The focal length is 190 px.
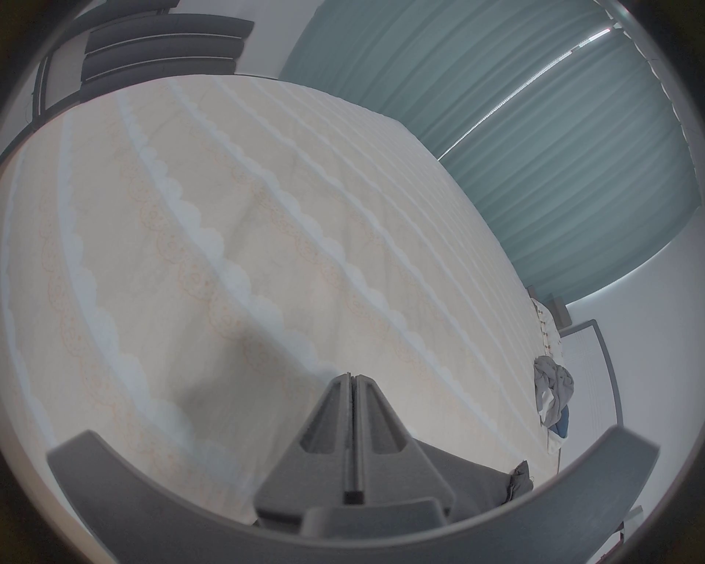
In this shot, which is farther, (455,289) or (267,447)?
(455,289)

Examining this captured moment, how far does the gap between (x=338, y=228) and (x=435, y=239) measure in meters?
0.201

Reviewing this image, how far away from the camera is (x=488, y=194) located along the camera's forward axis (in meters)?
1.094

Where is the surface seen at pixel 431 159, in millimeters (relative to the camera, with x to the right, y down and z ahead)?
(385, -589, 770)

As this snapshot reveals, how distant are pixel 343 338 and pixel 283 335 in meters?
0.042

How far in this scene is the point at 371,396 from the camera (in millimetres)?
75

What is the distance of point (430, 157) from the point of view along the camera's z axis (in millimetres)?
774

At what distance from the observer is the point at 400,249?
0.729 ft

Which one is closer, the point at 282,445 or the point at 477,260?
the point at 282,445

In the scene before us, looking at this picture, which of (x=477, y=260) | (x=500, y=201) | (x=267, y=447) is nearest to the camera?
(x=267, y=447)

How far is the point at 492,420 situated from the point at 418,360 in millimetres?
201

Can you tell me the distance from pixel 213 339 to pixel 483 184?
1.579 metres

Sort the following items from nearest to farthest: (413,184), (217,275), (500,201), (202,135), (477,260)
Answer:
(217,275), (202,135), (413,184), (477,260), (500,201)

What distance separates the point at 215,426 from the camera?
0.067 metres

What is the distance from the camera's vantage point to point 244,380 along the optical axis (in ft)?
0.282

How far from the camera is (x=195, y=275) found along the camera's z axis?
0.296 feet

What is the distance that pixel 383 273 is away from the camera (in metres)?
0.185

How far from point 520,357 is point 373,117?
0.892 metres

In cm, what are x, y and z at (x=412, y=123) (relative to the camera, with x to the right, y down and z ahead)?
(43.4, -111.2, 105.8)

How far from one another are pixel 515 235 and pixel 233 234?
1.725 meters

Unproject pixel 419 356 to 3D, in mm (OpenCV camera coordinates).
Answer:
(65, 70, 168)

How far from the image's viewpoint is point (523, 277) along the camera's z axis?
1.294m
